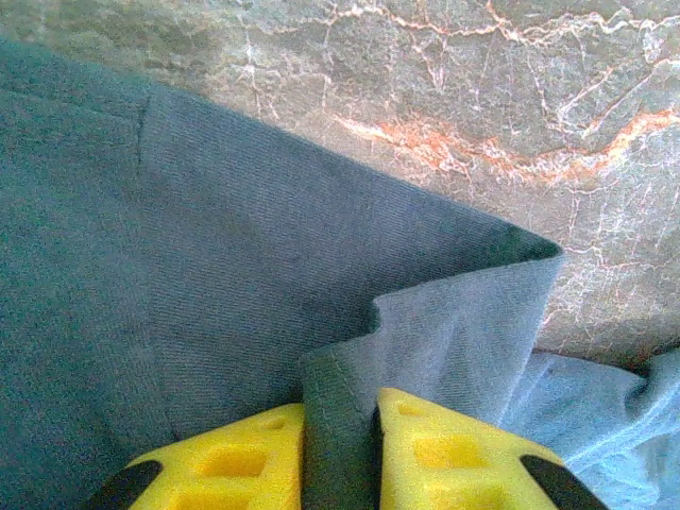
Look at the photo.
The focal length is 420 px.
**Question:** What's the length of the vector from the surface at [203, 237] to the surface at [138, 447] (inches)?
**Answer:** 1.8 inches

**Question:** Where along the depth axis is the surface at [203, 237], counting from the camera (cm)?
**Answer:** 8.1 centimetres

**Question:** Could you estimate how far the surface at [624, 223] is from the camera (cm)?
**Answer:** 14.7 centimetres

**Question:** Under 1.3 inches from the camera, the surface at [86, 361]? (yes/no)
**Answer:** no

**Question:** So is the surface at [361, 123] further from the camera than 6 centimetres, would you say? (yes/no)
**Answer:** yes

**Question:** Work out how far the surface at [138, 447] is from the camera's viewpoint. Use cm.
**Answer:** 8.6 centimetres

